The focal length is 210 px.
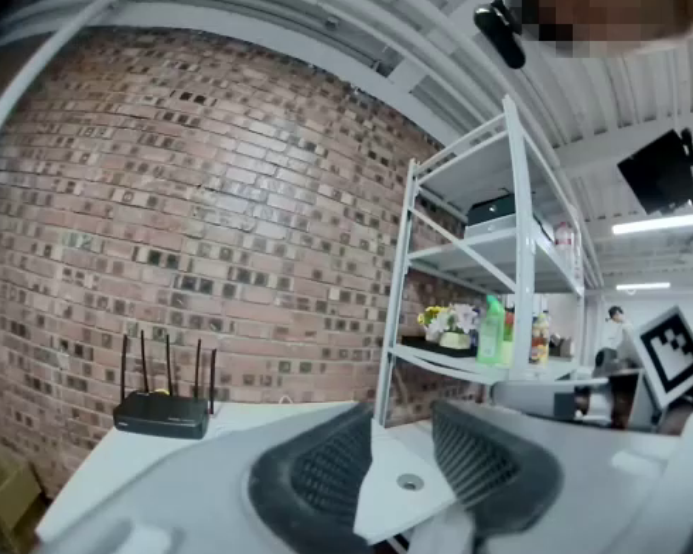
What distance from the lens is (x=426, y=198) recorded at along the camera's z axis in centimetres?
107.9

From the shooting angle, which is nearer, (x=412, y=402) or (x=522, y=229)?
(x=522, y=229)

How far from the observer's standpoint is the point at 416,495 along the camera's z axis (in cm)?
29.5

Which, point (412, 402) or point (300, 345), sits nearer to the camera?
point (300, 345)

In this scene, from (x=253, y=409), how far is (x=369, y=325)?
0.556 m

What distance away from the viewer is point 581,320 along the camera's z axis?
0.701 meters

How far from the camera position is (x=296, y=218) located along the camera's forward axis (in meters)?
0.827

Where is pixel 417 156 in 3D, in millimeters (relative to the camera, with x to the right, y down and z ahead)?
(380, -702, 1098)

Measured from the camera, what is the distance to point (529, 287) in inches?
15.19

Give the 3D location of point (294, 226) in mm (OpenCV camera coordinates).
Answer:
(-199, -192, 823)

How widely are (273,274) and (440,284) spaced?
836 millimetres

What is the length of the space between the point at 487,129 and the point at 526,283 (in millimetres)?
628

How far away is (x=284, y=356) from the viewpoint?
2.499ft

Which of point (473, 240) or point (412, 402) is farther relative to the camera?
point (412, 402)

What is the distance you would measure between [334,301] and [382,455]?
56.9 centimetres

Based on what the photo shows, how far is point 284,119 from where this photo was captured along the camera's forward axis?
2.719 feet

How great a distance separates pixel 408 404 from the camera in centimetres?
92.6
